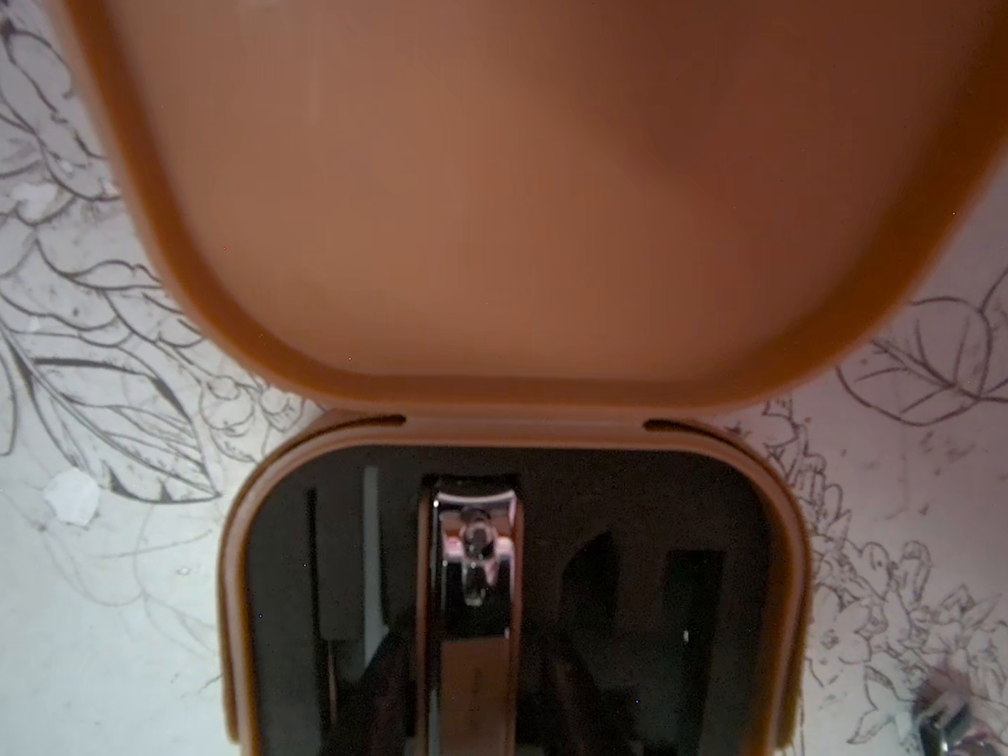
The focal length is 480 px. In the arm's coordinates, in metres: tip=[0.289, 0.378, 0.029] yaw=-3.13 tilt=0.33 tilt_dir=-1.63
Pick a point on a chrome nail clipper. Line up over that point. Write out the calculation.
Chrome nail clipper: pixel (472, 562)
Going straight down, the gripper lands at: (478, 661)
Gap right in the picture ~ -0.001 m
Gap up in the picture ~ 0.024 m
Picture right, in the arm's axes = (cos(yaw), sin(yaw)) = (cos(-3.13), sin(-3.13)) = (-1.000, -0.012)
Picture up, in the arm's axes = (-sin(yaw), cos(yaw)) = (0.012, -1.000)
Move = gap right * picture right + gap up * picture up = -0.001 * (-1.000, -0.012) + 0.024 * (0.012, -1.000) = (0.001, -0.024) m
Target = tip + move = (0.289, 0.378) + (0.001, -0.024) = (0.290, 0.354) m
Distance to move = sqrt(0.001**2 + (-0.024)**2) = 0.024 m
Lined up before moving (within 0.02 m)? 0.024 >= 0.02, so no
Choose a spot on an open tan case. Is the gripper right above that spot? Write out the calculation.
Open tan case: pixel (237, 599)
Going straight down, the gripper lands at: (478, 661)
Gap right in the picture ~ -0.043 m
Gap up in the picture ~ 0.016 m
Picture right, in the arm's axes = (cos(yaw), sin(yaw)) = (cos(-3.13), sin(-3.13)) = (-1.000, -0.012)
Picture up, in the arm's axes = (-sin(yaw), cos(yaw)) = (0.012, -1.000)
Move = gap right * picture right + gap up * picture up = -0.043 * (-1.000, -0.012) + 0.016 * (0.012, -1.000) = (0.043, -0.015) m
Target = tip + move = (0.289, 0.378) + (0.043, -0.015) = (0.332, 0.363) m
Distance to move = sqrt(0.043**2 + (-0.015)**2) = 0.046 m
Lined up (within 0.02 m)? 0.046 >= 0.02, so no
